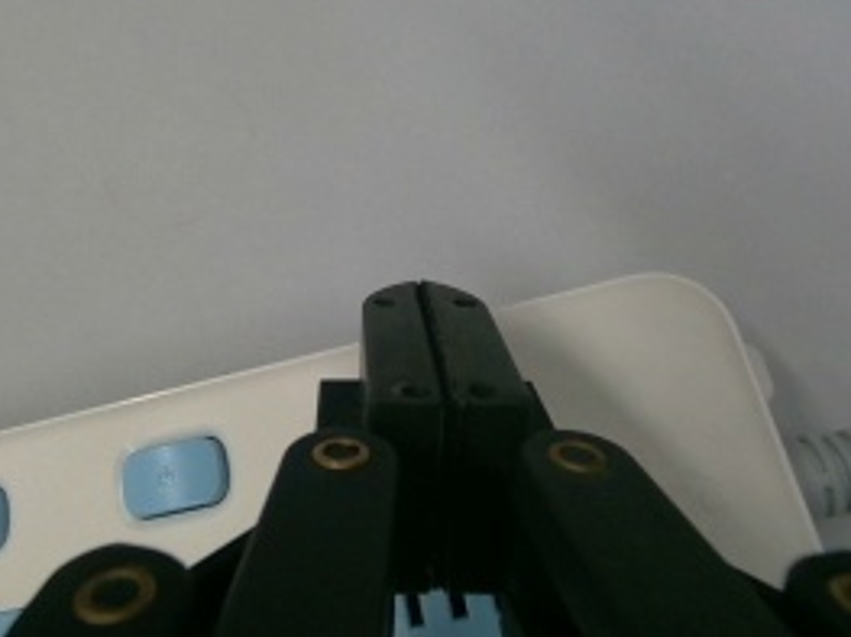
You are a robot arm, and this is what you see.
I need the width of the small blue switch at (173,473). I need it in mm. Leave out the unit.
11
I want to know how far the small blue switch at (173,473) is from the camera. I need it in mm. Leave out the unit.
118
